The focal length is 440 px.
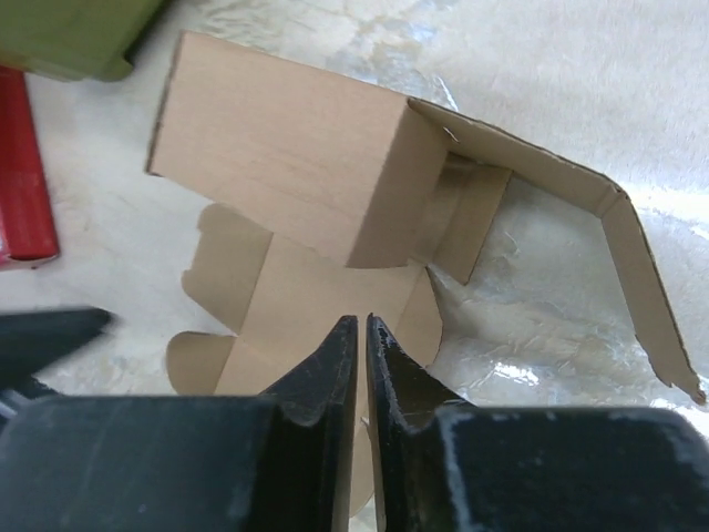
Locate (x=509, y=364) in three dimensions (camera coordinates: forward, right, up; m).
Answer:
(0.221, 0.074, -0.046)

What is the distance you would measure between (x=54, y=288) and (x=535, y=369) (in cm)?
40.2

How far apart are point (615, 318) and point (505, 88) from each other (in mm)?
123

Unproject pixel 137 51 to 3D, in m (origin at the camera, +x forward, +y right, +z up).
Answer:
(0.326, -0.171, 0.168)

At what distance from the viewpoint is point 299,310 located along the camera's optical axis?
27.4 cm

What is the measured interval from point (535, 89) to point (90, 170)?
1.128 feet

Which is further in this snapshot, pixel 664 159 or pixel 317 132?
pixel 664 159

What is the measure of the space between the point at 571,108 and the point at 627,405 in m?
0.141

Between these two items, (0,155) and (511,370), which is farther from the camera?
(0,155)

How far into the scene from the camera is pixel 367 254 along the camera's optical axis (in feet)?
0.501

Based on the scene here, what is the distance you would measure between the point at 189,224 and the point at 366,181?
8.31 inches

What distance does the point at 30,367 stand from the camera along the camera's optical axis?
0.147 metres

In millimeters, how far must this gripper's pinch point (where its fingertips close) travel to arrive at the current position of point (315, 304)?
123

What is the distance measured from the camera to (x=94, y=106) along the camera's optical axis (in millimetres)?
352

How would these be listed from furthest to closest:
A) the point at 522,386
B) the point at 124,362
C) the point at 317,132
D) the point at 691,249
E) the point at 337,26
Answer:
the point at 124,362 → the point at 337,26 → the point at 522,386 → the point at 691,249 → the point at 317,132

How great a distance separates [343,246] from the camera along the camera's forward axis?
0.481ft

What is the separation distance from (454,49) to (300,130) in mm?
121

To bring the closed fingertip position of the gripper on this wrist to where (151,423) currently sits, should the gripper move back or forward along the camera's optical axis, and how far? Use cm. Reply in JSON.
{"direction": "back", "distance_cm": 11.7}

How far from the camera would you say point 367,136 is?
141 millimetres

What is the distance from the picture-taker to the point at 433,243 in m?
0.235

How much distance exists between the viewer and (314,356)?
0.342 ft

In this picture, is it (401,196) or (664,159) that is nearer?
(401,196)

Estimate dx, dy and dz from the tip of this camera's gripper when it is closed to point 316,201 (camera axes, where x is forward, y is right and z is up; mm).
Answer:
(1, -15, 43)

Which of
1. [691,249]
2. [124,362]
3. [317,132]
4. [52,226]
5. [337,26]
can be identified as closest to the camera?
[317,132]

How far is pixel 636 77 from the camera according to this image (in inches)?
7.53

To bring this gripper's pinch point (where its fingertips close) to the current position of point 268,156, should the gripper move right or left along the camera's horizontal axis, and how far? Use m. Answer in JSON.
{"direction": "left", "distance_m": 0.033}

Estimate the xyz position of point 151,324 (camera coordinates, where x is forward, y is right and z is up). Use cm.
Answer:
(33.4, -16.4, -4.0)
